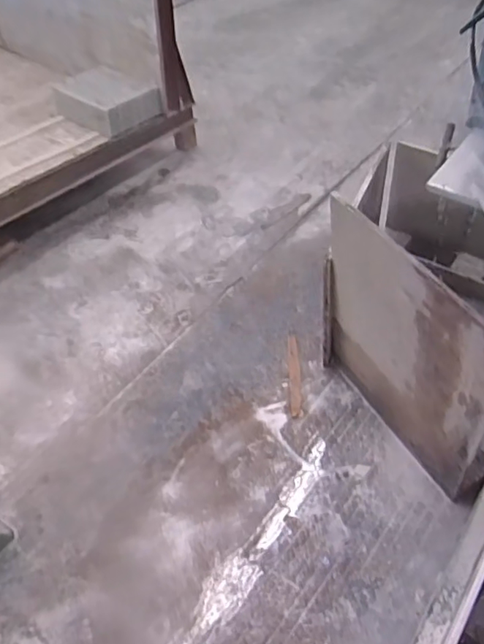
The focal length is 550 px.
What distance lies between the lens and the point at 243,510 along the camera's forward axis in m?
1.341

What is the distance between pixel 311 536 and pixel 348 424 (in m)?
0.341

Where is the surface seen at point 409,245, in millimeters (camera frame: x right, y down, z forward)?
(580, -260, 1881)

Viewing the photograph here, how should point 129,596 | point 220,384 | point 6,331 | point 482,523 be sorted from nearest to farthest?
point 482,523
point 129,596
point 220,384
point 6,331

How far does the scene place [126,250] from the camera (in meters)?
2.045

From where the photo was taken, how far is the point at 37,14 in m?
2.353

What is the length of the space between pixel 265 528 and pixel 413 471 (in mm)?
416

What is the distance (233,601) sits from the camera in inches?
46.55

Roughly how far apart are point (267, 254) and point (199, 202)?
1.296 feet

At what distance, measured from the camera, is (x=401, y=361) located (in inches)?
48.94

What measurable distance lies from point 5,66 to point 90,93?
1.968 ft

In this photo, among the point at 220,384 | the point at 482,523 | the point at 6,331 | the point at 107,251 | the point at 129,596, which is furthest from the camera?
the point at 107,251

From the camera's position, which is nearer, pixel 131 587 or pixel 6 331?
pixel 131 587

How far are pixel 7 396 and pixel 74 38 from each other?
139.2cm

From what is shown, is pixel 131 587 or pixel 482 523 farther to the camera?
pixel 131 587

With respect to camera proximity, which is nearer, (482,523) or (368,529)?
(482,523)

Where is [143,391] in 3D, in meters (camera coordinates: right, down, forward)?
(-0.281, 0.207, 1.624)

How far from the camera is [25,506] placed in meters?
1.435

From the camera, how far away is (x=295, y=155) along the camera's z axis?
7.864 ft

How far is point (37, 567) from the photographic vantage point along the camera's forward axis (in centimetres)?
131.7

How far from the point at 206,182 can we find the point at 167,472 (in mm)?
1275

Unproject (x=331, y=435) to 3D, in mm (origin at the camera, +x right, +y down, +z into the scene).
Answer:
(249, 316, 1472)

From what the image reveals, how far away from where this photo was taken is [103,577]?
4.169 ft
